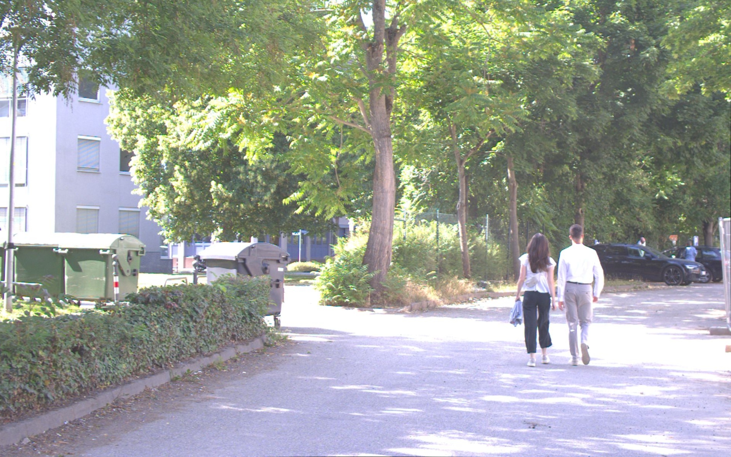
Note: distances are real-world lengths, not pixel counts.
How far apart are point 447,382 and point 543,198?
111 feet

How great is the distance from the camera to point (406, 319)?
79.2 ft

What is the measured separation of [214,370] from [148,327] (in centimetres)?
219

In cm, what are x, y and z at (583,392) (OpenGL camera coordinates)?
(233, -177, -1381)

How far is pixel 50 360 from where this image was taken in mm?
9711

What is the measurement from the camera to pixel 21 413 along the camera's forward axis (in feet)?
30.5

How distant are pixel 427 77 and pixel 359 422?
18.8 meters

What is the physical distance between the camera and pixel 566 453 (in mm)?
9811

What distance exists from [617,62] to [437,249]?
33.9 feet

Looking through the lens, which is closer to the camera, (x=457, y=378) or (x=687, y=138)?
(x=457, y=378)

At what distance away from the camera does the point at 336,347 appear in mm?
18178

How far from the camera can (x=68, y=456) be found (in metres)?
8.66

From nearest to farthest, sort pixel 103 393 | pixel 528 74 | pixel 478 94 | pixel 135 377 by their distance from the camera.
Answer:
pixel 103 393, pixel 135 377, pixel 478 94, pixel 528 74

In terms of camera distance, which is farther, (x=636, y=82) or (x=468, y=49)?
(x=636, y=82)

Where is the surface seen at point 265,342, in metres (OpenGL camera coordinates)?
(-1.30, -1.57, -17.42)

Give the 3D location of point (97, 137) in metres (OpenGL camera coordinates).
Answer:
(-11.82, 3.82, -57.99)

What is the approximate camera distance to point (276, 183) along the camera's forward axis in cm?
4140

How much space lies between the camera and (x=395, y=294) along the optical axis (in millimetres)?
27035

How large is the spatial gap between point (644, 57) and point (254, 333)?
24.5 metres

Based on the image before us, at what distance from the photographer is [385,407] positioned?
39.7 ft

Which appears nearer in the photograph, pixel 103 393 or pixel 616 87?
pixel 103 393

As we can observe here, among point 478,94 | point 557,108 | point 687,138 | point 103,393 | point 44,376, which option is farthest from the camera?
point 687,138

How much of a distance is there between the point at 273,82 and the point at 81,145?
1664 inches
